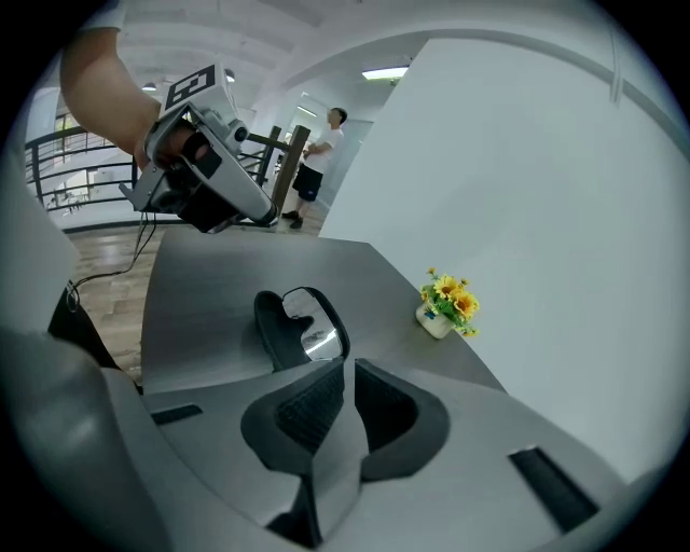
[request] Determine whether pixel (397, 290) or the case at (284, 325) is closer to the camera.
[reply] The case at (284, 325) is in front.
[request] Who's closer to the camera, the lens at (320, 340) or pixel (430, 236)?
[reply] The lens at (320, 340) sits closer.
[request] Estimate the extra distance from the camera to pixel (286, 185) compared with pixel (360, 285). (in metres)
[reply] by 1.192 m
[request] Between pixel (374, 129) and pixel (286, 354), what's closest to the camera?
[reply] It's pixel (286, 354).
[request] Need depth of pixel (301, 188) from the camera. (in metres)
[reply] Maybe 1.829 m.
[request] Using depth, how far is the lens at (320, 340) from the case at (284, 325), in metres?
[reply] It's about 0.065 m.
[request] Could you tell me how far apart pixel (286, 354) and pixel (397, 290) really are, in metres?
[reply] Roughly 0.446 m in a straight line.
